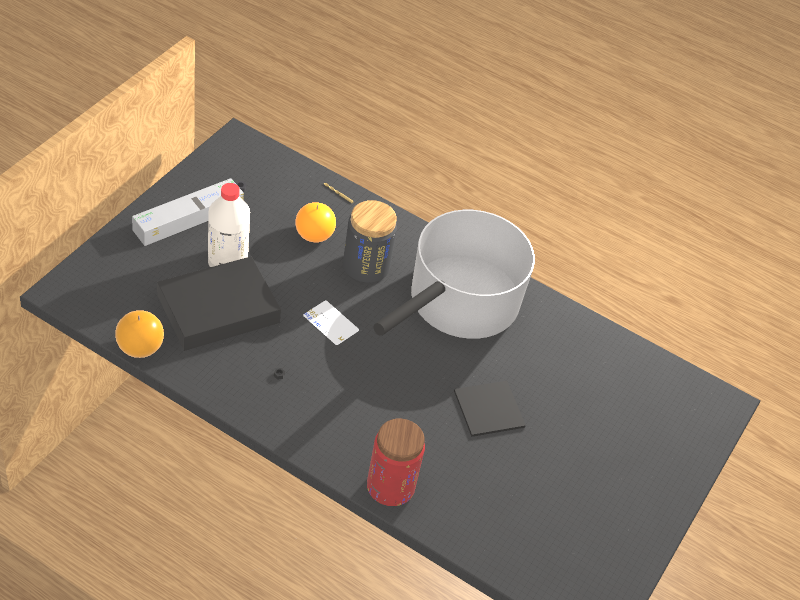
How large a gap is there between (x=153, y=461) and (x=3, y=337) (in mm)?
529

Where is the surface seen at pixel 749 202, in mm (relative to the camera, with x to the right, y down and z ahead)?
(958, -267, 3582)

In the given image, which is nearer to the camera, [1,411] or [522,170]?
[1,411]

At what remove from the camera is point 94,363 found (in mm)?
2760

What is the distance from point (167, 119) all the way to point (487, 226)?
0.682 metres

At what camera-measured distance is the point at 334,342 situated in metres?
2.195

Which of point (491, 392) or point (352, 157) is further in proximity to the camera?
point (352, 157)

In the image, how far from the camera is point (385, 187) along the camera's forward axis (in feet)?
11.298

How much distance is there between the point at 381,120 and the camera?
3617mm

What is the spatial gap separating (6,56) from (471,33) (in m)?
1.346

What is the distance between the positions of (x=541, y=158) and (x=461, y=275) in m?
1.344

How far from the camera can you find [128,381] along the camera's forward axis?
2930mm

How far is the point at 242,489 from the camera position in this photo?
2.782 m

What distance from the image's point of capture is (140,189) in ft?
8.433

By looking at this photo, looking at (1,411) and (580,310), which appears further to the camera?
(1,411)

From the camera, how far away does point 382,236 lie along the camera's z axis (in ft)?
7.247

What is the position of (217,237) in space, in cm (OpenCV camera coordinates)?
(-30.7, -10.5, 220.1)
